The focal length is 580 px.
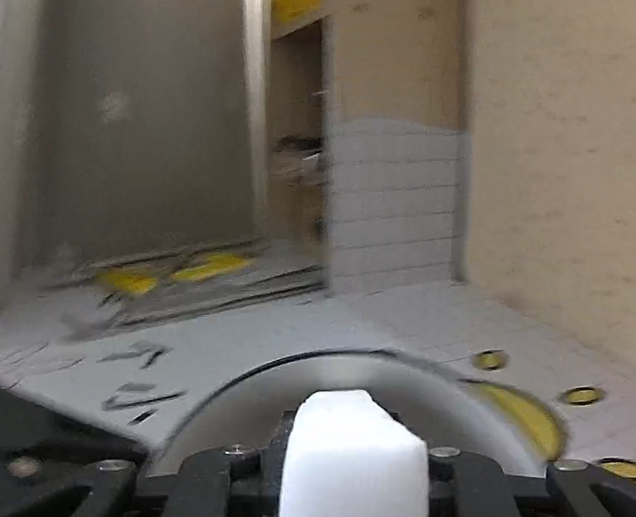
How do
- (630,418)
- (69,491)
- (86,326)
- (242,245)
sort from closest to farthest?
1. (69,491)
2. (630,418)
3. (86,326)
4. (242,245)

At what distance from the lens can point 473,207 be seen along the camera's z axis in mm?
539

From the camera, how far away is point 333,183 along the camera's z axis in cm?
50.2

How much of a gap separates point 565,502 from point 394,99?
46.4 centimetres

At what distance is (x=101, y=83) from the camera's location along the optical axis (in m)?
0.588

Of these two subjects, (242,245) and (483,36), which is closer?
(483,36)

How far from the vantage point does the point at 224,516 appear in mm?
75

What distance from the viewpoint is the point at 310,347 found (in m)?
0.417

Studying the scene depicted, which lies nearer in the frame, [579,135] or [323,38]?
[579,135]

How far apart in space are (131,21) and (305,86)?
218 mm

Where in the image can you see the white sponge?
[353, 479]

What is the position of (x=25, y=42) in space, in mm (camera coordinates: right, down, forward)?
(-268, -198, 455)

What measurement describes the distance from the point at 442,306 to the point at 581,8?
0.273 metres

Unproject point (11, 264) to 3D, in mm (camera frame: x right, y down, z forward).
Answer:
(-314, 3, 536)

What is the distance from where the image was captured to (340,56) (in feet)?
1.572

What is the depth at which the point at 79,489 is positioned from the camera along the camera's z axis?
0.083 metres

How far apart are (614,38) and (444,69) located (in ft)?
0.633

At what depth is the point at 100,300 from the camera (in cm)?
50.6
